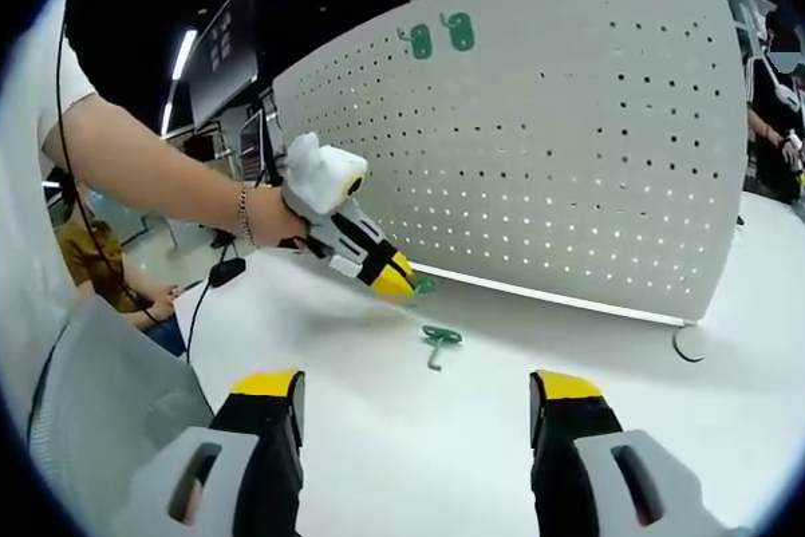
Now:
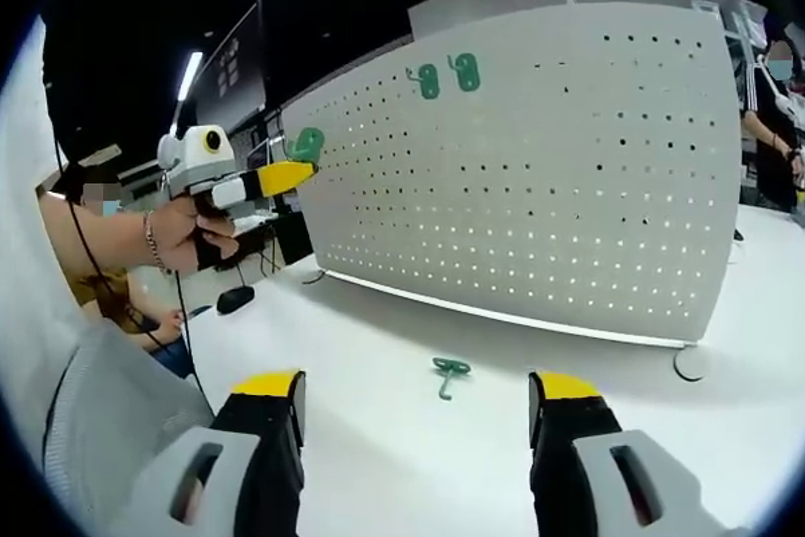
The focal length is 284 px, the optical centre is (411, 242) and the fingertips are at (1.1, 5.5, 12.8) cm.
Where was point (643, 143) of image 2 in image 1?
[645, 108]
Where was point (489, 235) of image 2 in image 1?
[483, 198]
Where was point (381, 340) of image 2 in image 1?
[371, 310]
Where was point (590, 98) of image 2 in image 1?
[588, 59]
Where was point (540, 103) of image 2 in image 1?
[536, 63]
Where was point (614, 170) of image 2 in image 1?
[613, 134]
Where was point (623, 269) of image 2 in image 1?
[623, 239]
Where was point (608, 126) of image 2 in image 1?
[608, 88]
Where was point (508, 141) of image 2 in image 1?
[502, 101]
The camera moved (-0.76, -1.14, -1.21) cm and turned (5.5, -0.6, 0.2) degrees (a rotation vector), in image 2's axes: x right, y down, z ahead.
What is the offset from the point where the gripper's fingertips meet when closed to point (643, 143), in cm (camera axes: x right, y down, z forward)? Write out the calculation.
Same point in image 1: (645, 108)
Lens distortion: too large to triangulate
Depth ≈ 18.7 cm
Right of the camera ≈ 21.6 cm
Down from the camera ≈ -9.2 cm
From the fingertips = (right, down, depth) - fingertips = (21.6, -9.2, 18.7) - (1.1, 5.5, 12.8) = (20.5, -14.7, 5.9) cm
Between the fingers? no
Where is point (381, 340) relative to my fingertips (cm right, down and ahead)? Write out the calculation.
Same point in image 1: (371, 310)
Lens distortion: small
Corrected for the turn = (371, 310) rotated by (-5.5, 0.6, -0.2) degrees = (373, 340)
Shift in x = 373 - 381 = -8 px, too small to triangulate
Depth ≈ 37.4 cm
Right of the camera ≈ -4.2 cm
Down from the camera ≈ 13.6 cm
From the fingertips = (right, down, depth) - fingertips = (-4.2, 13.6, 37.4) - (1.1, 5.5, 12.8) = (-5.3, 8.1, 24.6) cm
Between the fingers? no
